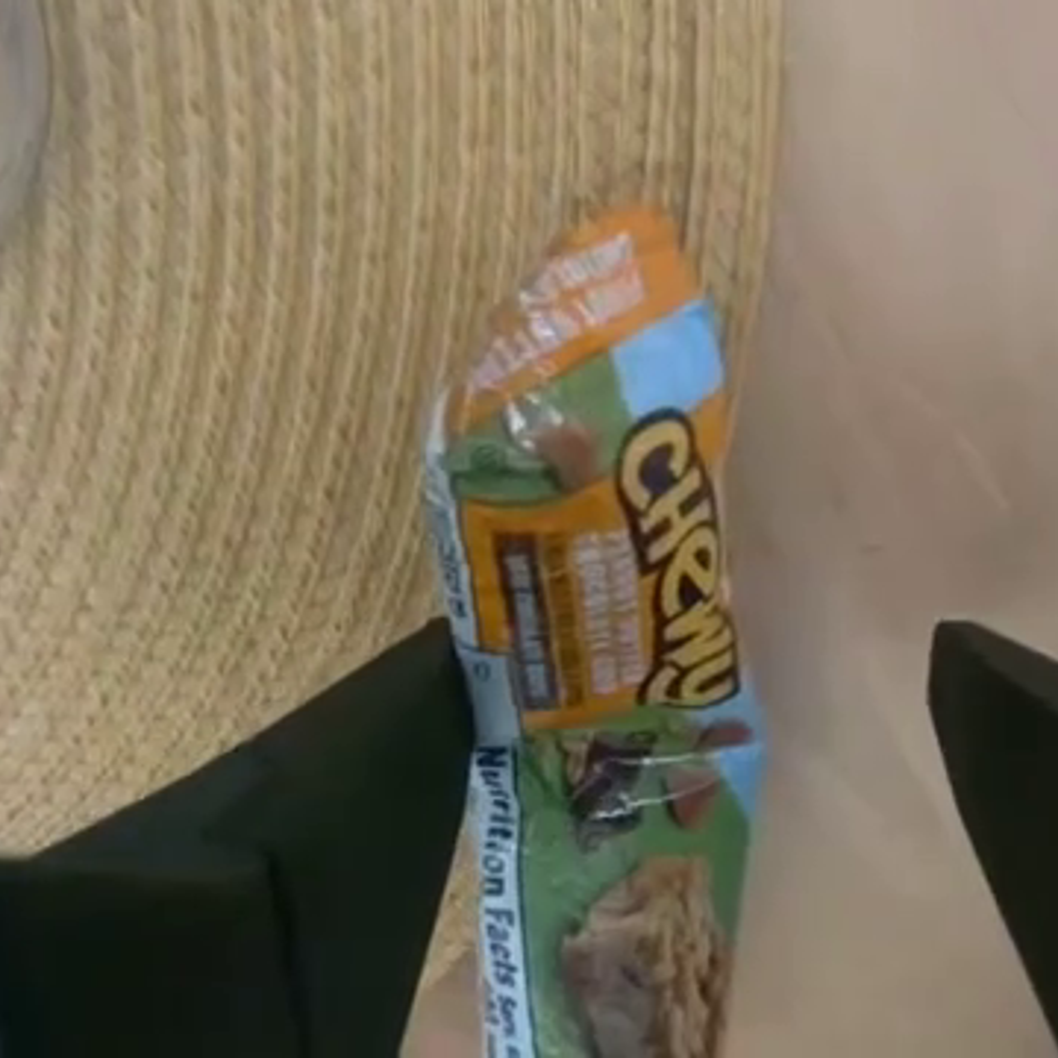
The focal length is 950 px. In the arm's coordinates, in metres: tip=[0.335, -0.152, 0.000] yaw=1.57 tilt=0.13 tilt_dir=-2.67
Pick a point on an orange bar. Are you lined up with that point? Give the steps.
Orange bar: pixel (612, 636)
Where the gripper would land: (704, 686)
Gap right in the picture ~ -0.010 m
Gap up in the picture ~ 0.013 m
Picture right, in the arm's axes = (cos(yaw), sin(yaw)) = (cos(1.57), sin(1.57)) = (0.001, 1.000)
Picture up, in the arm's axes = (-sin(yaw), cos(yaw)) = (-1.000, 0.001)
Move = gap right * picture right + gap up * picture up = -0.010 * (0.001, 1.000) + 0.013 * (-1.000, 0.001) = (-0.013, -0.010) m
Goal = tip + move = (0.335, -0.152) + (-0.013, -0.010) = (0.322, -0.162) m
Length of the move = sqrt((-0.013)**2 + (-0.010)**2) = 0.016 m
Lined up (within 0.02 m)? 0.016 < 0.02, so yes
